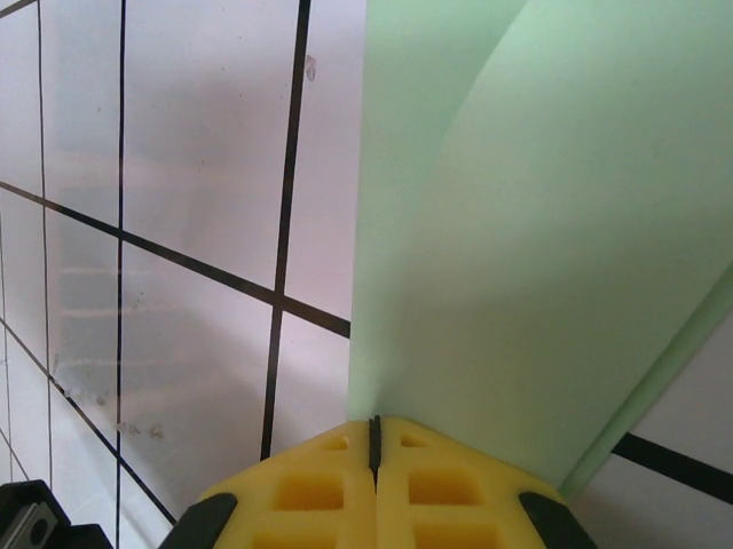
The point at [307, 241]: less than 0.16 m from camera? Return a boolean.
true
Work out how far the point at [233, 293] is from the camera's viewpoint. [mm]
Roughly 129 mm.
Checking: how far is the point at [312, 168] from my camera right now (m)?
That's 0.104 m.
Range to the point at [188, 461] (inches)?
About 6.1 in from the camera.
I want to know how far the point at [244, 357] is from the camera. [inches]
5.1 in, roughly.
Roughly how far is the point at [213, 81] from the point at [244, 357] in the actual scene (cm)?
7.9 cm or so.
